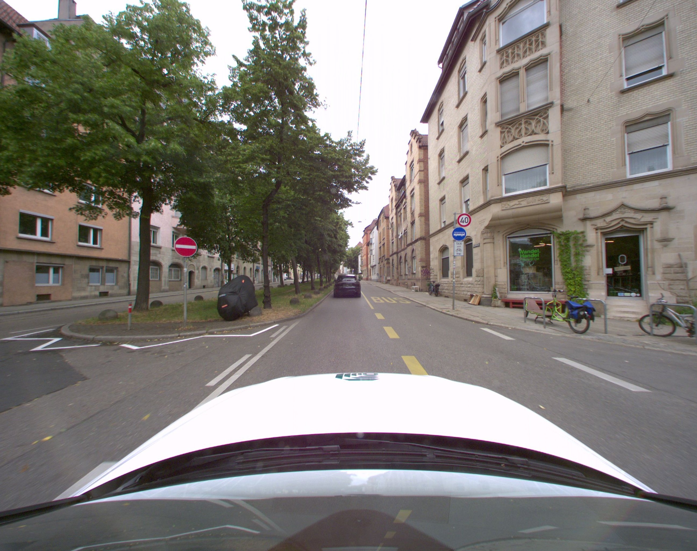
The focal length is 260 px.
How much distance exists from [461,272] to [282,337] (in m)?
12.1

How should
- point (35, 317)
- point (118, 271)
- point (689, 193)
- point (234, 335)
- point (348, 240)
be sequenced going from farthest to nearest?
1. point (348, 240)
2. point (118, 271)
3. point (35, 317)
4. point (689, 193)
5. point (234, 335)

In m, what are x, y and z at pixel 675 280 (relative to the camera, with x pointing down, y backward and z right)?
(0.21, -8.98, 11.08)

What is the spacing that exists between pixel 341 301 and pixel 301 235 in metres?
8.82

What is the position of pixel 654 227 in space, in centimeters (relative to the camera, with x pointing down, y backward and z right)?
(-163, -932, 1074)

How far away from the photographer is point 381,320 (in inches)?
351

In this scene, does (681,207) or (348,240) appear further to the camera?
(348,240)

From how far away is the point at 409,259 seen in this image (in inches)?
1130

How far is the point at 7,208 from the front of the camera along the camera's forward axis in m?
14.1

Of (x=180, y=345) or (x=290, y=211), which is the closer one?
(x=180, y=345)

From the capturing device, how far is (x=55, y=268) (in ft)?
55.7

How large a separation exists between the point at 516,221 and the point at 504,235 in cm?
91

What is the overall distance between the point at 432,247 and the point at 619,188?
11522mm

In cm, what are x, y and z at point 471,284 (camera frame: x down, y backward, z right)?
(55, -1407, 637)

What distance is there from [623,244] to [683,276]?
23.8 feet

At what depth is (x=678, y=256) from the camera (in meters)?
8.93

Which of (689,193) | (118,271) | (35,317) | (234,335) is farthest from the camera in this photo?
(118,271)

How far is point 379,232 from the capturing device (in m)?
53.6

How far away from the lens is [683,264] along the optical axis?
29.0ft

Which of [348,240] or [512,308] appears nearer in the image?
[512,308]

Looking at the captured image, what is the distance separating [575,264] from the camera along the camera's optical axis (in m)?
10.6

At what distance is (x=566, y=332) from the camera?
6.99 metres

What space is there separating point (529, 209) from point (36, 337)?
56.7 ft
